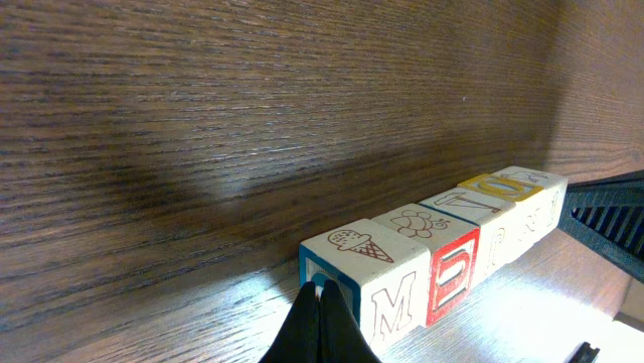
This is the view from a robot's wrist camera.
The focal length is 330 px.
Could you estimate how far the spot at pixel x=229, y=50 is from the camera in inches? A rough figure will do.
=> About 3 inches
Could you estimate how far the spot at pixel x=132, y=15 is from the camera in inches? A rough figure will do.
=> About 3 inches
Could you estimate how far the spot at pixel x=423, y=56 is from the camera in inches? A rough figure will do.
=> About 5 inches
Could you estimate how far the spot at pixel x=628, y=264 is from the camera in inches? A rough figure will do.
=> About 7 inches
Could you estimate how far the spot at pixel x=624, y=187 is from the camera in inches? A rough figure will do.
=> About 7 inches
